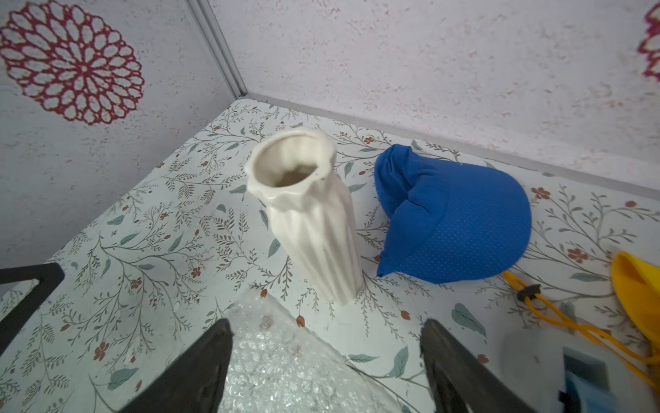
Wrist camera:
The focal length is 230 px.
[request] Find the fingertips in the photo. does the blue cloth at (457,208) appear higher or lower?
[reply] higher
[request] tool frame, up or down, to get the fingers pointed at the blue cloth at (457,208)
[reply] down
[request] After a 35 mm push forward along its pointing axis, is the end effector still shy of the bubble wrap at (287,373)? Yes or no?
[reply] yes
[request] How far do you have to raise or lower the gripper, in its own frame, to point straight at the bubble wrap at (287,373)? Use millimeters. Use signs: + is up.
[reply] -154
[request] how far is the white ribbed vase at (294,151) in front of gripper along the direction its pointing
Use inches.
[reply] 3.2
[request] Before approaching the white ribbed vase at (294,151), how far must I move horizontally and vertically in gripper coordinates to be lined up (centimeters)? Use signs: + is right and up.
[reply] (-2.2, 4.9)
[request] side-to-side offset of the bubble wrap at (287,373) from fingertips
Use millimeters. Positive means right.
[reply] -40
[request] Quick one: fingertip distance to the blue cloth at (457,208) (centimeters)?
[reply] 21.3
